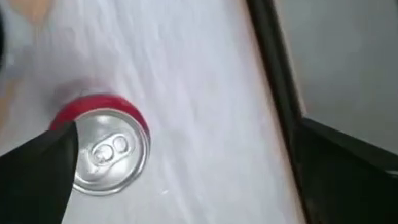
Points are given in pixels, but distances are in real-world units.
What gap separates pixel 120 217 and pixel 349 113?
56.35 inches

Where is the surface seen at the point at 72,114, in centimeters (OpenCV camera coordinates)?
(-7.5, 0.2, 19.0)

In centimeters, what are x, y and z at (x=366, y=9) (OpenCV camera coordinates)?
(70.6, -43.8, 148.8)

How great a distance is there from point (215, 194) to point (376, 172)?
0.306 metres

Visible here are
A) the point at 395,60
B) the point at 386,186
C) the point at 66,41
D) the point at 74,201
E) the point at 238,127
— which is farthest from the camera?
the point at 395,60

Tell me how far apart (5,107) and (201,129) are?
192 mm

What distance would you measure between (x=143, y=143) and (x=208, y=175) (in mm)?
180

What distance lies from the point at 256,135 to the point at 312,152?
28.2 cm

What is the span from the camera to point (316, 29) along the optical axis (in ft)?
4.615

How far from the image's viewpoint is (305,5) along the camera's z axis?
1.365 metres

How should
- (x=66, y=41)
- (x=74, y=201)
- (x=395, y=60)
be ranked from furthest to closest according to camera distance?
1. (x=395, y=60)
2. (x=74, y=201)
3. (x=66, y=41)

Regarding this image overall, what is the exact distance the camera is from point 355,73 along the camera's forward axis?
153.1cm

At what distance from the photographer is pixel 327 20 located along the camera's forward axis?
4.658 feet

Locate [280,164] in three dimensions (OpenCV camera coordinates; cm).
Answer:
(9.1, 6.0, 40.6)

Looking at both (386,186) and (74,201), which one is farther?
(74,201)

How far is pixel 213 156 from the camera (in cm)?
36.9

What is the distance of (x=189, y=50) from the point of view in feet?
1.096

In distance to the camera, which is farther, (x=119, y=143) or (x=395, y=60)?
(x=395, y=60)

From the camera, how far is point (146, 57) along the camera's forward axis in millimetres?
318

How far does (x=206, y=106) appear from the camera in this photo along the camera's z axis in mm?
354

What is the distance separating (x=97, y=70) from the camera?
0.988 ft

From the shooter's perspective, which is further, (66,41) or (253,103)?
(253,103)
